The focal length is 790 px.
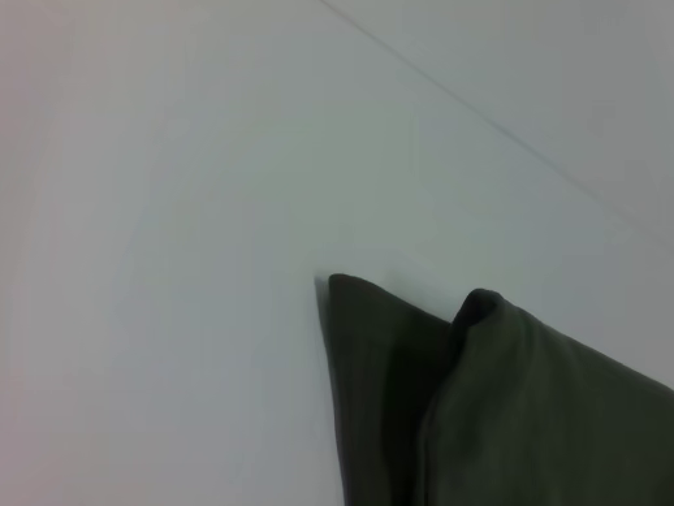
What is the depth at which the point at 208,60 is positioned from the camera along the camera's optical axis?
26.4 cm

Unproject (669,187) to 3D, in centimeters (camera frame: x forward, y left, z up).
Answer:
(49.1, -19.9, 3.9)

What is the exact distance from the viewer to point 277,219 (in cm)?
24.7

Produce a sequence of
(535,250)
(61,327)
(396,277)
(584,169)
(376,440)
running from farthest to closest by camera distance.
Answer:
(584,169) → (535,250) → (396,277) → (376,440) → (61,327)

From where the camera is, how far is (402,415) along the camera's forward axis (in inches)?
9.12

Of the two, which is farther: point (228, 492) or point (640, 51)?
point (640, 51)

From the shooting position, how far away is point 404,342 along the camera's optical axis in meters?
0.246

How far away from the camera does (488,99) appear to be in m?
0.390

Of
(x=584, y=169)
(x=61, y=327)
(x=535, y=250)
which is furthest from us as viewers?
(x=584, y=169)

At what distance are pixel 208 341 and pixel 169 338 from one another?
0.012 m

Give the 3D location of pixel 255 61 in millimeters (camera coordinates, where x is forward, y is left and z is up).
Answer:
(281, 29, 68)

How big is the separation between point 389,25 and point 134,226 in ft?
0.643

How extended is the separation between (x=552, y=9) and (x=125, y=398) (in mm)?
425

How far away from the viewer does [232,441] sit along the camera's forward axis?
0.195m

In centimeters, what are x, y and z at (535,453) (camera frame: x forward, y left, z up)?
(25.2, -6.2, -6.3)

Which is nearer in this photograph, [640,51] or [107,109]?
[107,109]

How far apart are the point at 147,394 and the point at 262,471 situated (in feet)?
0.115

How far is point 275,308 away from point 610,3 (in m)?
0.483

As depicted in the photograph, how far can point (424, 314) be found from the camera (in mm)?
260

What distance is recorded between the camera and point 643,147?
49.8 cm

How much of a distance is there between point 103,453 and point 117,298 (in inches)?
1.57

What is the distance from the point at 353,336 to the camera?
23.4cm

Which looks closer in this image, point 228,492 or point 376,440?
point 228,492
